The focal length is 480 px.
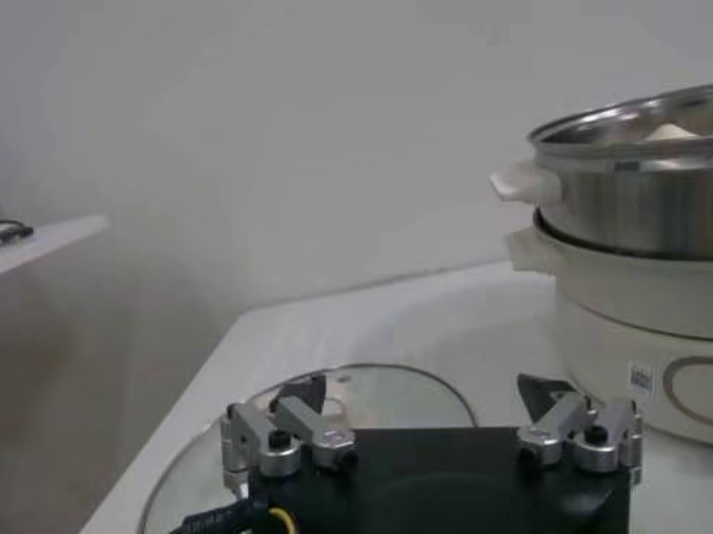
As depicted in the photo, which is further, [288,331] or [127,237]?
[127,237]

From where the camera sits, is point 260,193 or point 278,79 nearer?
point 278,79

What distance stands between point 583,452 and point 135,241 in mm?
771

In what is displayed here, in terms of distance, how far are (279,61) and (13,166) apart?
1.429 feet

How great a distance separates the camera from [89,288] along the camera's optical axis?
81.9cm

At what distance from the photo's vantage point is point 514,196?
348 millimetres

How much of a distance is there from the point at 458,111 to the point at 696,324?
474 millimetres

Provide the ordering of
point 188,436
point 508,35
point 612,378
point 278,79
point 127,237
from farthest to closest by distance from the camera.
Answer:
point 127,237 > point 278,79 > point 508,35 > point 188,436 > point 612,378

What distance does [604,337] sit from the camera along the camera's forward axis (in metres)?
0.341

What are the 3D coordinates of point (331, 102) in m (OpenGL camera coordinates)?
(-0.033, 0.233, -0.683)

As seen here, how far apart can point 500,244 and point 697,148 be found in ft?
1.609

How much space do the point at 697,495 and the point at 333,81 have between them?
0.616 metres

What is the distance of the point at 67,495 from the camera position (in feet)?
3.231

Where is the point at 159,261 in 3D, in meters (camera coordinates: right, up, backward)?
(-0.314, 0.008, -0.793)

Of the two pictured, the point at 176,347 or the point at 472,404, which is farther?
the point at 176,347

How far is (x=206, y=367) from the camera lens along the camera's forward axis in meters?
0.637

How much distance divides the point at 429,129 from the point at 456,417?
1.403 feet

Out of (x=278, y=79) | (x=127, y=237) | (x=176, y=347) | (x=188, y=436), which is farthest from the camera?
(x=176, y=347)

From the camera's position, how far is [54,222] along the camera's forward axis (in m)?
0.782

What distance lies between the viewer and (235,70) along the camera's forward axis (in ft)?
2.234

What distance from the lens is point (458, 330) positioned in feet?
1.860

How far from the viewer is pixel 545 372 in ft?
1.465

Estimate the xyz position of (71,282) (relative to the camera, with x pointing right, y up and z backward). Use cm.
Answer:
(-46.3, -2.5, -81.9)
